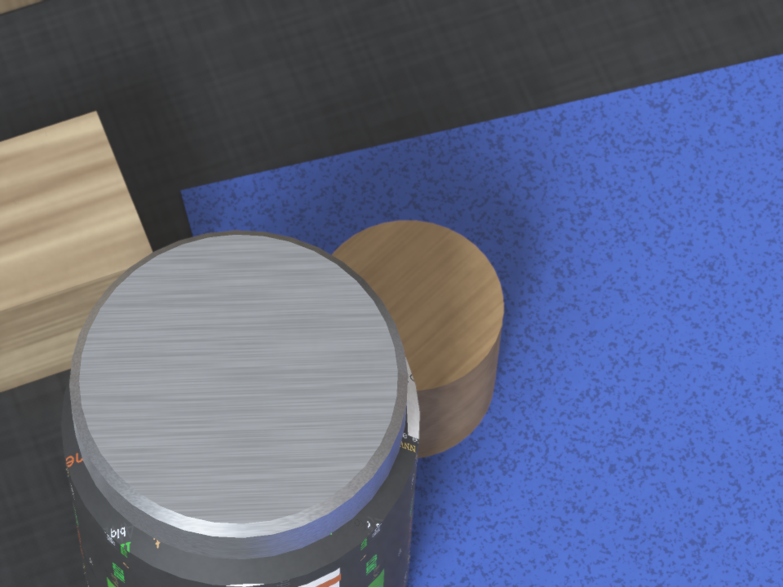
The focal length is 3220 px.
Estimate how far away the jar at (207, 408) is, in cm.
63.5
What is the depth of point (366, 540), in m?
0.624
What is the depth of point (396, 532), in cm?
64.3
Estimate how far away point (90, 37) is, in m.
0.764
